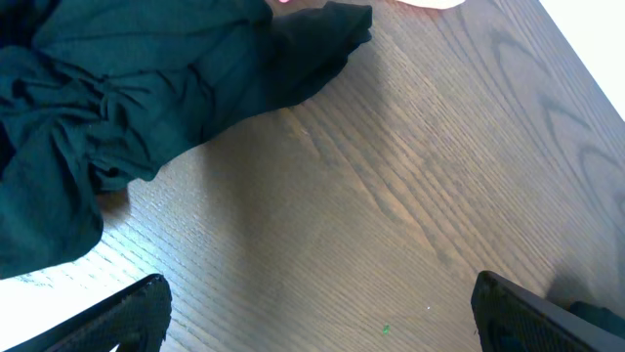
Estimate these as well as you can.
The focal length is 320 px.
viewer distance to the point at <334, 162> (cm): 28.1
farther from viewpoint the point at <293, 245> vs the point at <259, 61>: point at <293, 245>
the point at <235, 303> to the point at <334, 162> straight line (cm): 14.0
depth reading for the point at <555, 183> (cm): 39.9
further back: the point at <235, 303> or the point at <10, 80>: point at <235, 303>
